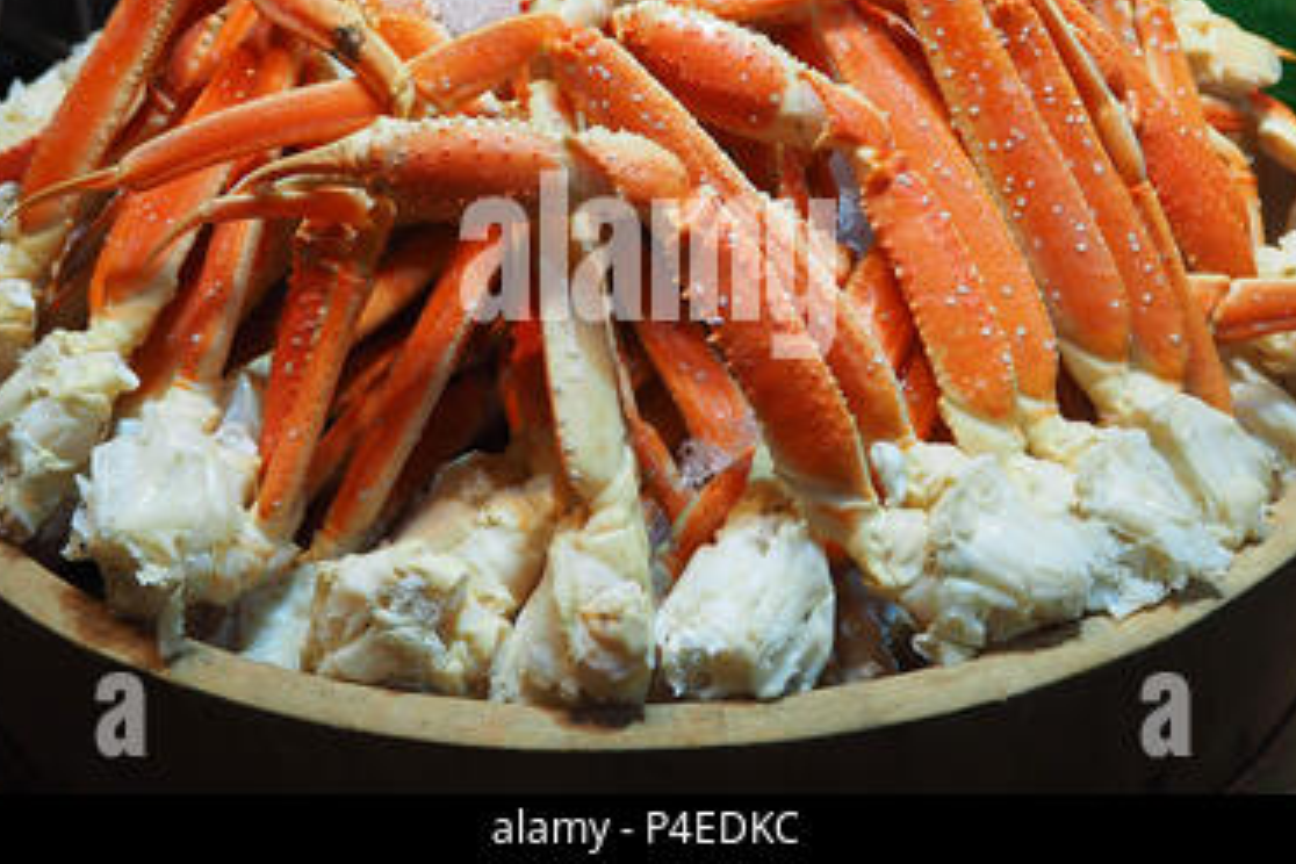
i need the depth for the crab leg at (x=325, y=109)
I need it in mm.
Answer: Around 835 mm
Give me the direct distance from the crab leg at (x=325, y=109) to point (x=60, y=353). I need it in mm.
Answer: Around 121 mm
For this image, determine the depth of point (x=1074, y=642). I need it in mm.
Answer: Around 750 mm
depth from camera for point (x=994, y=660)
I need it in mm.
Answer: Around 745 mm
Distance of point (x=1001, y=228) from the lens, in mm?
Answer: Around 842 mm
